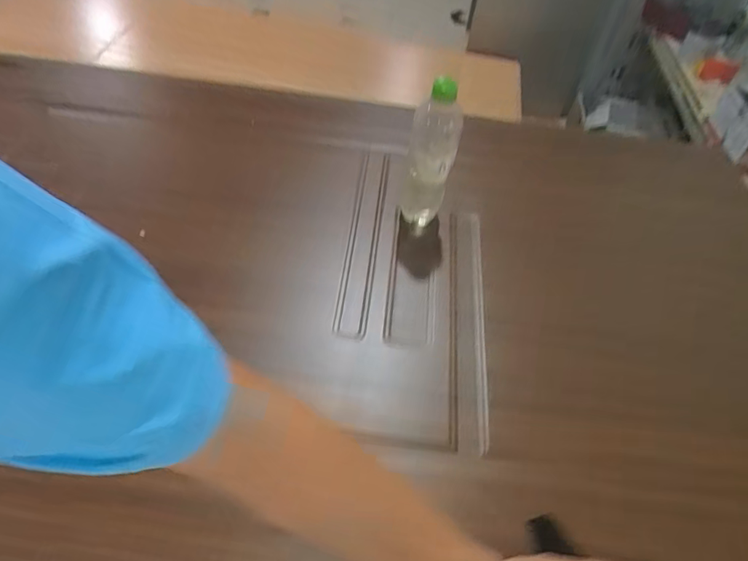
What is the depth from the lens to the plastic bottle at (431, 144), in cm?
66.9
